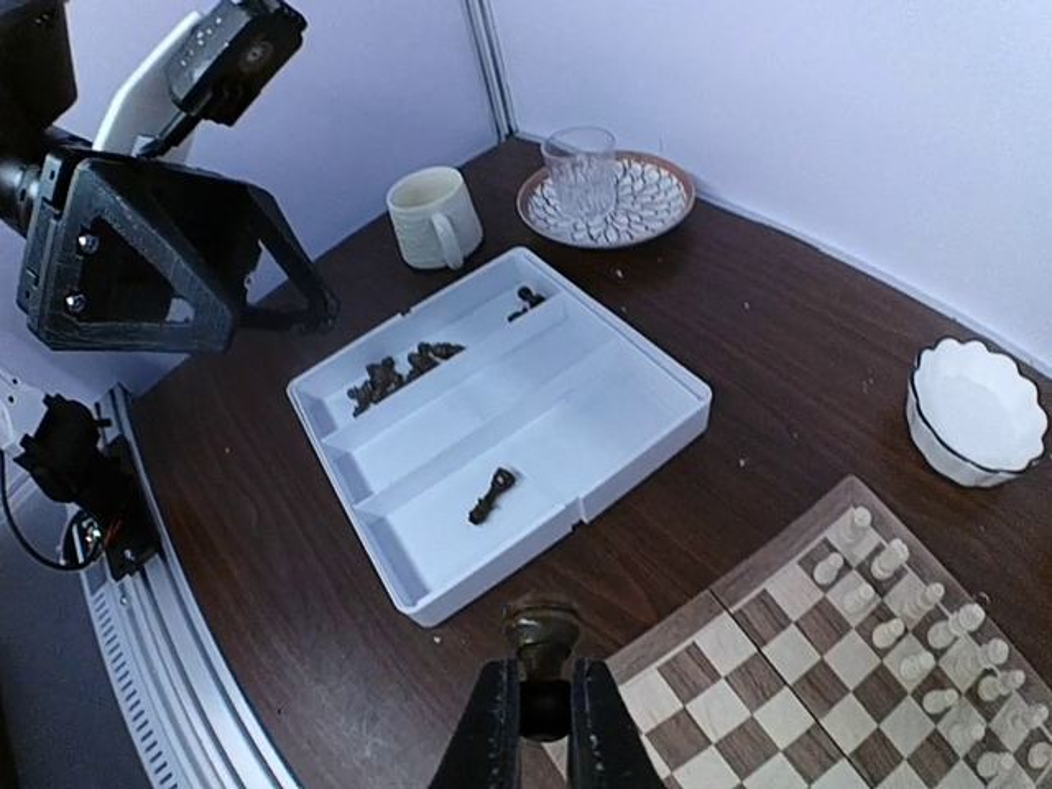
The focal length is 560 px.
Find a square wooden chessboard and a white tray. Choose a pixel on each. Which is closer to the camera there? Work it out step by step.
Square wooden chessboard: pixel (761, 689), depth ≈ 28.7 cm
White tray: pixel (561, 395), depth ≈ 47.7 cm
Comparison: 28.7 < 47.7
Answer: square wooden chessboard
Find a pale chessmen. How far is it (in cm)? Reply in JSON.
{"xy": [893, 558], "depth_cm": 29.1}
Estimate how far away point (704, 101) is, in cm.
57.5
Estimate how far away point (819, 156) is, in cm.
50.9
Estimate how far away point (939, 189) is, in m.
0.422
